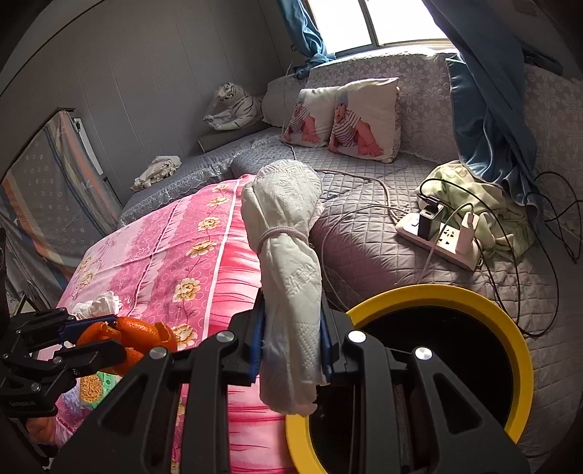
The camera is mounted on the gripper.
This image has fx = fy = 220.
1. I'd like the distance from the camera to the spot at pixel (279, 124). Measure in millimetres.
Depth: 1856 millimetres.
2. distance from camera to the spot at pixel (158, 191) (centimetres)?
Roughly 134.1 centimetres from the viewpoint.
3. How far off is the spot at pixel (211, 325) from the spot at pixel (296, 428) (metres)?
Best guess: 0.152 metres.
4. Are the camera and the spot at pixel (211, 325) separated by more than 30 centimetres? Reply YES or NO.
NO.
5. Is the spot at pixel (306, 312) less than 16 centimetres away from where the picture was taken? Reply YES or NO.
YES.
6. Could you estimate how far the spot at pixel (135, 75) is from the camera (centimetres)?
Its depth is about 140.3 centimetres.
